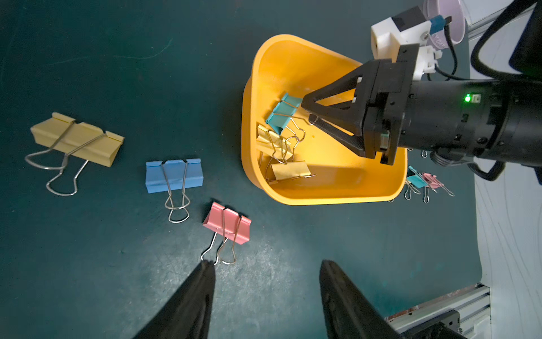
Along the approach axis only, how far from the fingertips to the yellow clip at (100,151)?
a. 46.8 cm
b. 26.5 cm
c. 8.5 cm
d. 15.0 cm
c.
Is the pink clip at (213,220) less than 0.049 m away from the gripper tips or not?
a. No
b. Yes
a.
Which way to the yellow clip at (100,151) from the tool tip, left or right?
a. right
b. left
b.
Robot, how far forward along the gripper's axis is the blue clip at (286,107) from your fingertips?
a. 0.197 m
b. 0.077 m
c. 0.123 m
a.
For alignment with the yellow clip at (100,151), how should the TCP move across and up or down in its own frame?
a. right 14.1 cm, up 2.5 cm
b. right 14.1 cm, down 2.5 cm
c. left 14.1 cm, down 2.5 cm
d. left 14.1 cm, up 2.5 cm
d.
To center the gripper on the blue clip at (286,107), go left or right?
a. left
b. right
b.
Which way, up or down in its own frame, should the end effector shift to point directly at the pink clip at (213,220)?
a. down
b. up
a.
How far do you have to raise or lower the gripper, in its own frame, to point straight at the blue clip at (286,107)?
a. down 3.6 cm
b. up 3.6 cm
b.
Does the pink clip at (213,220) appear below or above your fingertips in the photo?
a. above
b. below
a.
